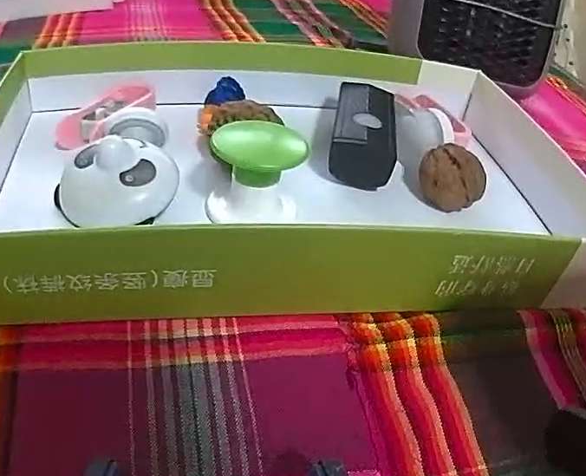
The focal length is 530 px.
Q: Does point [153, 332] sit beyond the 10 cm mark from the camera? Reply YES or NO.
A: YES
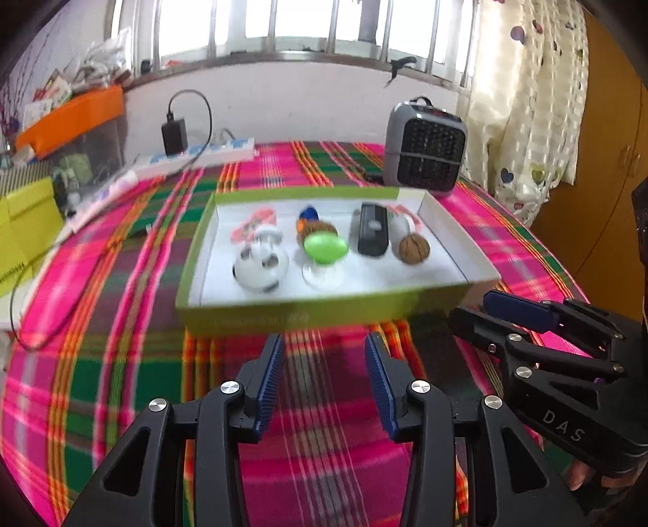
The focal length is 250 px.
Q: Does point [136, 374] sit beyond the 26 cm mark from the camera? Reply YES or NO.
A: NO
